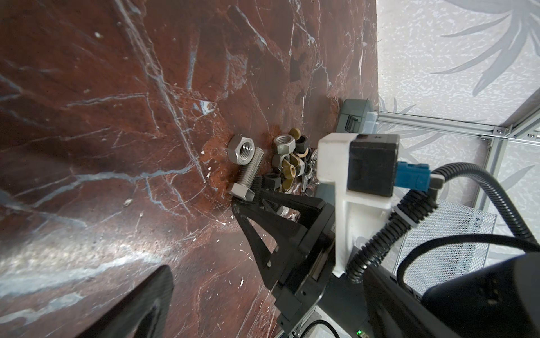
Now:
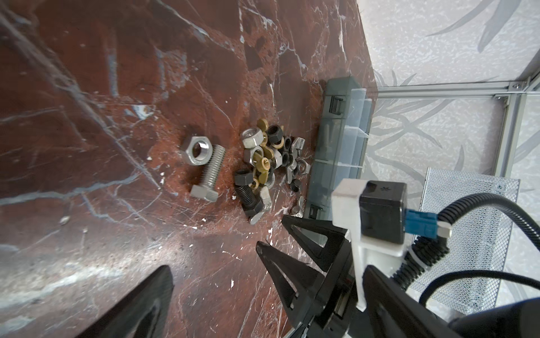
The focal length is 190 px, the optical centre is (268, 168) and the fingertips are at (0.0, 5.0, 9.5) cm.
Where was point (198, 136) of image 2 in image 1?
[245, 137]
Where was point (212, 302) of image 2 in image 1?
[223, 299]
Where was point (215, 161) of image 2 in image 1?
[254, 162]
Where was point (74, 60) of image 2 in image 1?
[165, 52]
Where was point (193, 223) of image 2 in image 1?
[223, 219]
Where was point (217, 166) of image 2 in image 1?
[255, 167]
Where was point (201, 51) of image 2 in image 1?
[259, 58]
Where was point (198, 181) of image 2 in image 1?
[236, 179]
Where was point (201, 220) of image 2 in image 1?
[230, 217]
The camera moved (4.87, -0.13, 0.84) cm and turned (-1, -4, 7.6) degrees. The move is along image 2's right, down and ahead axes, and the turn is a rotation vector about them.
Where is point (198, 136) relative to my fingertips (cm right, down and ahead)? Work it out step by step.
Match in image 1: (245, 137)
Lens distortion: small
With the camera's turn undone = (245, 137) rotated by (1, 4, -7.6) degrees = (254, 136)
Shift in x = 254 - 198 = 56 px
Pixels from centre = 254 - 268 = -14 px
Depth = (focal length * move right - pixels from centre * move ahead) / shift = (190 * 4.87 - (-14) * 0.84) / 56 = (925.3 - (-11.76)) / 56 = 937.06 / 56 = 16.7 cm
Right of the camera: about -6.2 cm
Down from the camera: about -2.6 cm
Offset = (right, down, depth) - fingertips = (-6.2, -2.6, 16.7) - (0.0, 5.0, 9.5) = (-6.2, -7.6, 7.2) cm
Between the fingers? no
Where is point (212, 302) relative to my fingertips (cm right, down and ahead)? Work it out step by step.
Match in image 1: (223, 299)
Lens distortion: small
With the camera's turn undone = (223, 299) rotated by (1, 4, -7.6) degrees = (254, 297)
Shift in x = 254 - 212 = 42 px
Pixels from centre = 254 - 268 = -14 px
Depth = (focal length * move right - pixels from centre * move ahead) / shift = (190 * 4.87 - (-14) * 0.84) / 42 = (925.3 - (-11.76)) / 42 = 937.06 / 42 = 22.3 cm
Right of the camera: about -6.5 cm
Down from the camera: about 14.8 cm
Offset = (right, down, depth) - fingertips = (-6.5, 14.8, 22.3) - (0.0, 5.0, 9.5) = (-6.5, 9.8, 12.8) cm
Between the fingers? no
